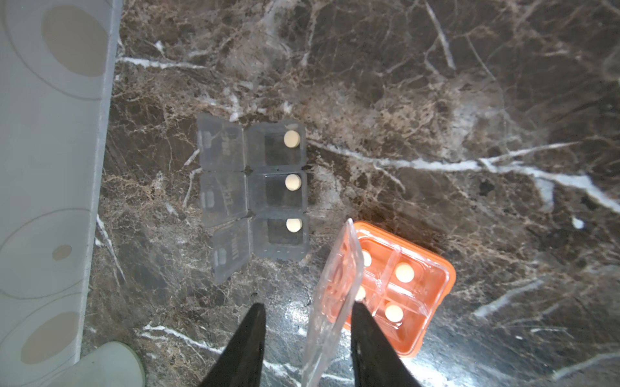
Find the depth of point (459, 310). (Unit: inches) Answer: 5.6
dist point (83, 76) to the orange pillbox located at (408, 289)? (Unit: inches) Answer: 14.4
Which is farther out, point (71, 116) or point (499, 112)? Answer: point (71, 116)
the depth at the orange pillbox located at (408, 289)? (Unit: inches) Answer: 5.5
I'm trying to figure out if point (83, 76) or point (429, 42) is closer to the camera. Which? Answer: point (429, 42)
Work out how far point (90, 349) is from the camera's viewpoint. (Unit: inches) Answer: 9.3
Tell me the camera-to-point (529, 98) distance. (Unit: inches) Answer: 4.9
